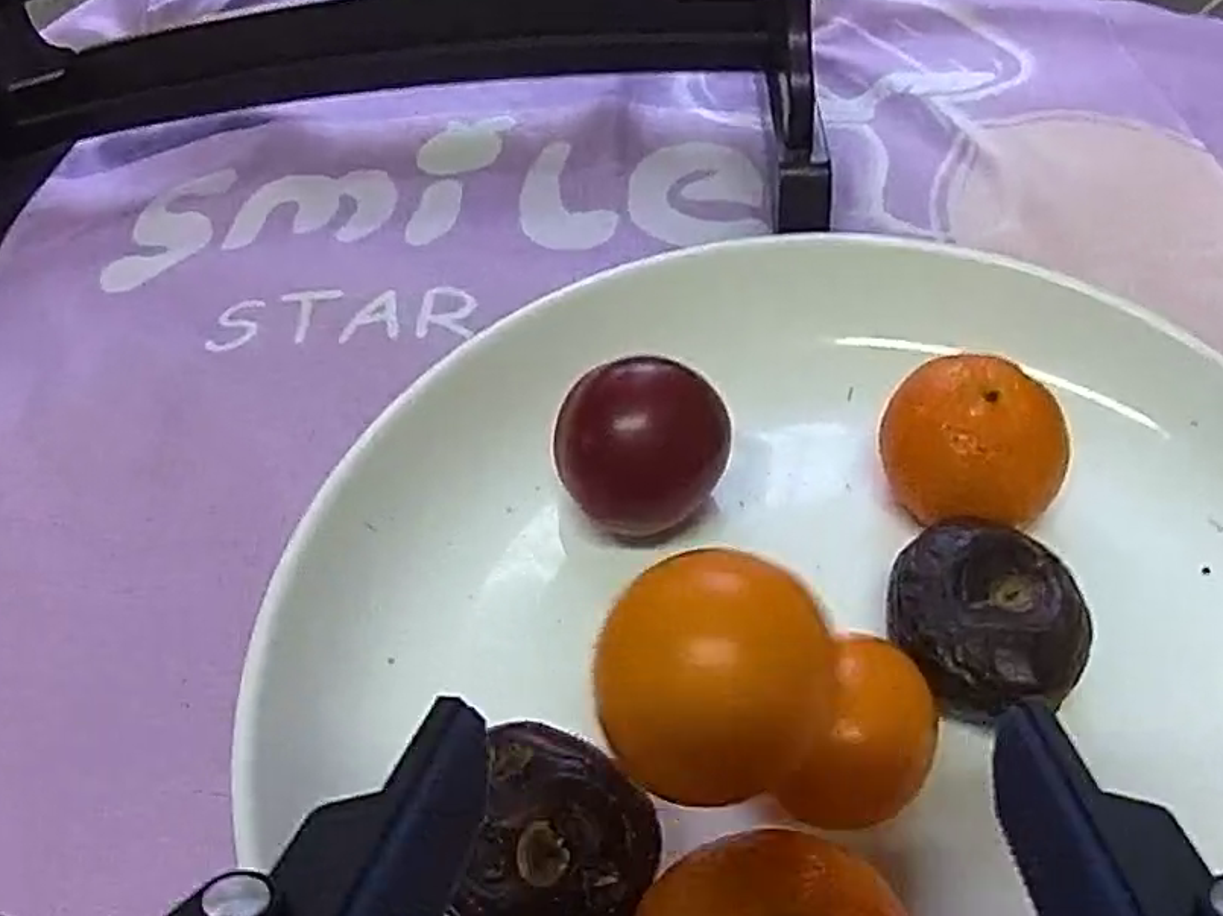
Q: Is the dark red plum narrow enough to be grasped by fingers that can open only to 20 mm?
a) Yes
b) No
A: b)
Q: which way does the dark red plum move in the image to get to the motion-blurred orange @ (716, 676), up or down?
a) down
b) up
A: a)
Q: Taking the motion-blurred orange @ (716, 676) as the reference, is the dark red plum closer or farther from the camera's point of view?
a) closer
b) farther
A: b)
